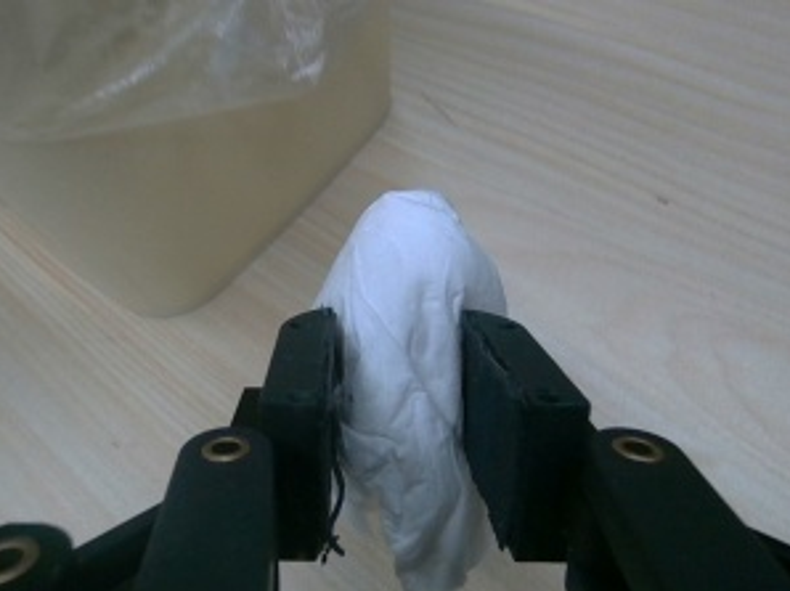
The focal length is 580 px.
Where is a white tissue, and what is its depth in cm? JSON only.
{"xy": [414, 271], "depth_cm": 10.2}
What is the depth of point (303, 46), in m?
0.135
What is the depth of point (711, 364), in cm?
16.7
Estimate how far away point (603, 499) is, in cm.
6.4
